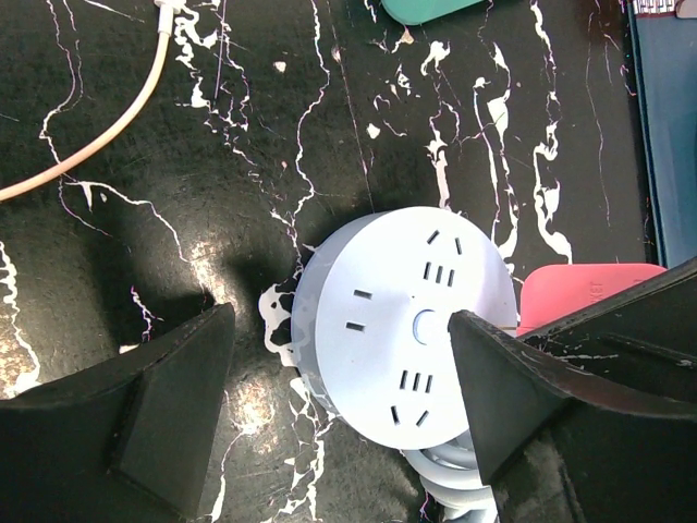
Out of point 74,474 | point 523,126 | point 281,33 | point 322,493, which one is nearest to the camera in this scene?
point 74,474

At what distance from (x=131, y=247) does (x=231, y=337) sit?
0.159ft

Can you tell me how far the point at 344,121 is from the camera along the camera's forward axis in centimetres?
18.8

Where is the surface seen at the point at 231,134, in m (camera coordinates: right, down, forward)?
(-0.047, -0.051, 0.166)

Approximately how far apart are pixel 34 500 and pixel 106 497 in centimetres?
1.5

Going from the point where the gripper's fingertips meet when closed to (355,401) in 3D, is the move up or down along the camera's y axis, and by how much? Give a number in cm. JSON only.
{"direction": "down", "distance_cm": 3.2}

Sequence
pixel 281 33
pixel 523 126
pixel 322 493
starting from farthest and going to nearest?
1. pixel 523 126
2. pixel 322 493
3. pixel 281 33

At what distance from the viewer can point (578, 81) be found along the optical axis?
0.26 meters

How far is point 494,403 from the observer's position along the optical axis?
0.11 m

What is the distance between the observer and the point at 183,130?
15.8 cm

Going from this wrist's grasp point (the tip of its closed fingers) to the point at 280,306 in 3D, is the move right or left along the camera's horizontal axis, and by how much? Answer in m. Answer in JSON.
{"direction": "left", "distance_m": 0.027}

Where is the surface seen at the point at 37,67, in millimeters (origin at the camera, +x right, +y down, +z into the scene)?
(-102, -65, 137)

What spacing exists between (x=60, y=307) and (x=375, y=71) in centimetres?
15.9

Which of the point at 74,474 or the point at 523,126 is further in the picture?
the point at 523,126

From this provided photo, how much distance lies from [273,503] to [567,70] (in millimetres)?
283

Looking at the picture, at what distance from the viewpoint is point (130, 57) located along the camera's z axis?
0.15 metres

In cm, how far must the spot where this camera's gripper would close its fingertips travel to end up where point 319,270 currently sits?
2.5

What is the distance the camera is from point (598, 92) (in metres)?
0.27

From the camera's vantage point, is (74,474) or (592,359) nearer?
(74,474)

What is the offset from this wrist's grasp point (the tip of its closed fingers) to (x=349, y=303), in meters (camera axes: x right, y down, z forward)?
(0.002, -0.005, 0.011)

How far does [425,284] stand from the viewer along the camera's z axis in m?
0.17

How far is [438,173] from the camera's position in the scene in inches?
8.35

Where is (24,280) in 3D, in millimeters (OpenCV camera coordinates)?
(-108, 5, 139)

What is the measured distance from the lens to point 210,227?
0.17 metres

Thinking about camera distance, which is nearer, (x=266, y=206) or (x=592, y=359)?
(x=592, y=359)

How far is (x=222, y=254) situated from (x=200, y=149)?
41 millimetres

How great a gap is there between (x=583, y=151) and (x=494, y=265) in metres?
0.13
